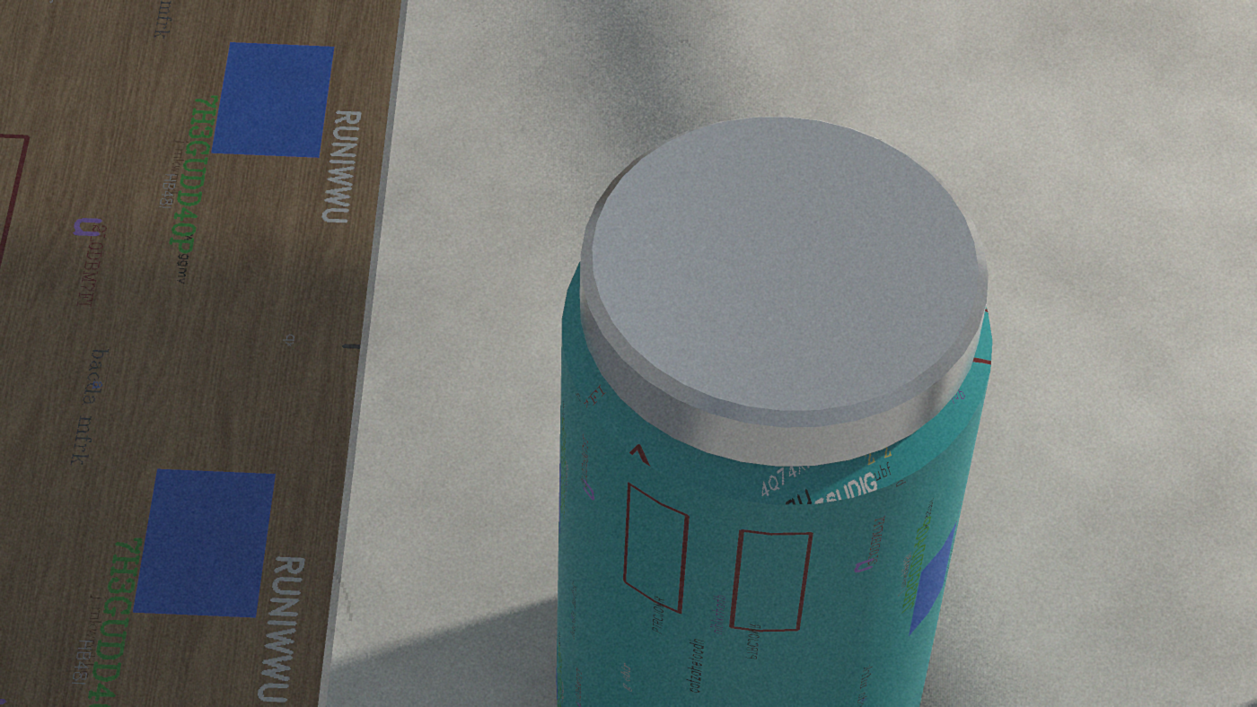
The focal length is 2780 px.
<question>From the camera, how far is the jar at pixel (765,422) (millimetres)?</question>
<answer>About 465 mm.</answer>
<question>ok so the spot at pixel (546,537) and the spot at pixel (871,702), which one is further away from the camera in this shot</question>
<answer>The spot at pixel (546,537).</answer>
<question>What's the depth of the spot at pixel (525,325) in this frame (millimetres)?</question>
<answer>About 666 mm.</answer>
<question>How much distance lies between the spot at pixel (745,582) and the jar at pixel (765,422), point to point (millimetres)?</question>
<answer>About 43 mm.</answer>
<question>What depth does the camera see the spot at pixel (990,475) at (millimetres)?</question>
<answer>About 642 mm.</answer>
<question>i need the depth for the spot at pixel (696,274)
Answer in millimetres.</question>
<answer>About 483 mm.</answer>
<question>how far the spot at pixel (696,274) from the spot at pixel (887,150)
Answer in millimetres.</question>
<answer>About 46 mm.</answer>
<question>Depth reading at the spot at pixel (745,582) (millimetres)?</question>
<answer>About 497 mm.</answer>
